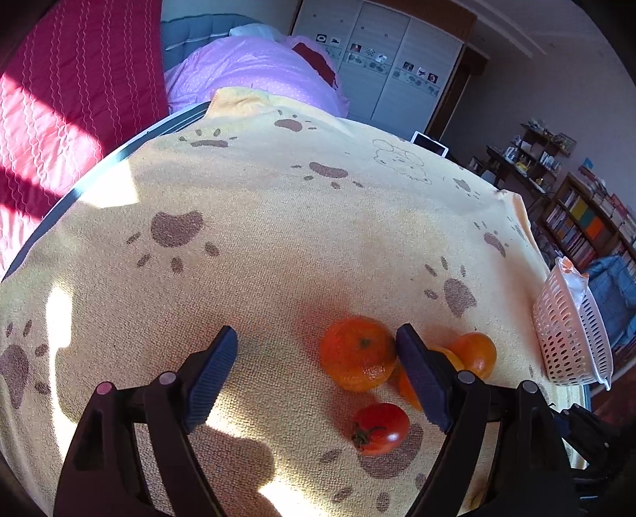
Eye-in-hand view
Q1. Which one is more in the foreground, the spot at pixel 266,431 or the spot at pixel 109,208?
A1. The spot at pixel 266,431.

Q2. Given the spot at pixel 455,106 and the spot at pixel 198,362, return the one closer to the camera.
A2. The spot at pixel 198,362.

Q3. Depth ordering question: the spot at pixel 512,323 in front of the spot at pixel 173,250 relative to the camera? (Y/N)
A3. N.

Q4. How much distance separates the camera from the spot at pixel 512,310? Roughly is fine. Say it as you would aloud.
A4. Twenty centimetres.

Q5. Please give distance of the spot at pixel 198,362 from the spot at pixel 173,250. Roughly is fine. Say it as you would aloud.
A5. Ten centimetres.

